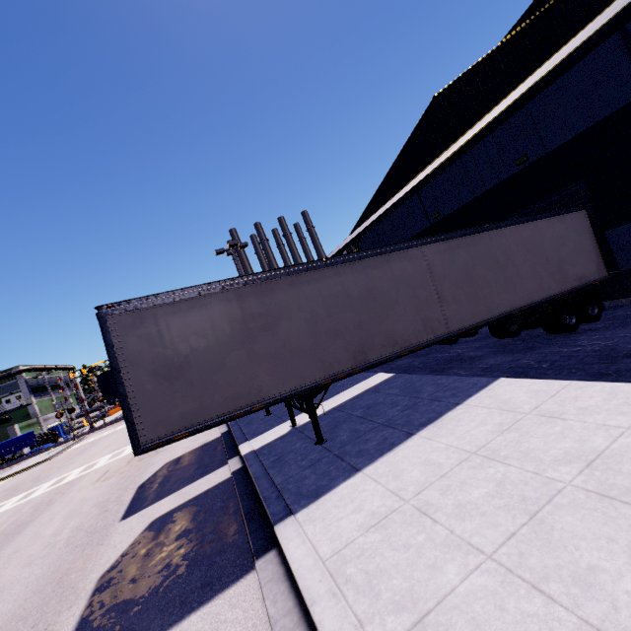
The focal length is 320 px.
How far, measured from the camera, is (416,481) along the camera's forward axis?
4.39m

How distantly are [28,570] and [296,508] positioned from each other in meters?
7.25

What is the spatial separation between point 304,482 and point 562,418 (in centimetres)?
417

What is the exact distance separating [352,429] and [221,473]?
395 centimetres

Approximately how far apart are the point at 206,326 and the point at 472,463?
5198mm

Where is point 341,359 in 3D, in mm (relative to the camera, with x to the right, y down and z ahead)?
(609, 1022, 7352)

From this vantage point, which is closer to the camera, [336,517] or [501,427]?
[336,517]

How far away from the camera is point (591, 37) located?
550cm

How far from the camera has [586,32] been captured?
24.8ft

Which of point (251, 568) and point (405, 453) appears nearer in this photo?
point (251, 568)

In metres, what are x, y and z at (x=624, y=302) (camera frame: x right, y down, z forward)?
(12.12, -0.52, 12.38)

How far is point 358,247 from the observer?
24984 millimetres

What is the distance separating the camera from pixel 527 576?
2596mm

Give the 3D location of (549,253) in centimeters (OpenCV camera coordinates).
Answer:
(768, -202, 1035)

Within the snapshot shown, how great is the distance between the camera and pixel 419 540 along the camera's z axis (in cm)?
338

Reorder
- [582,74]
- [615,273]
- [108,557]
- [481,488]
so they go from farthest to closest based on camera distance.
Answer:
[615,273] → [582,74] → [108,557] → [481,488]

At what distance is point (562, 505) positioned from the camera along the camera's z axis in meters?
3.12

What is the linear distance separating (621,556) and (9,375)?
3038 inches

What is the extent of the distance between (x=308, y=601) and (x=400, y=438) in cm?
321

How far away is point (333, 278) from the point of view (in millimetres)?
7594

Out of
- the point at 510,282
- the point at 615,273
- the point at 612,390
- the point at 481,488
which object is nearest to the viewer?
the point at 481,488

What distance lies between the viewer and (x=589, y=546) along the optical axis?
2635mm
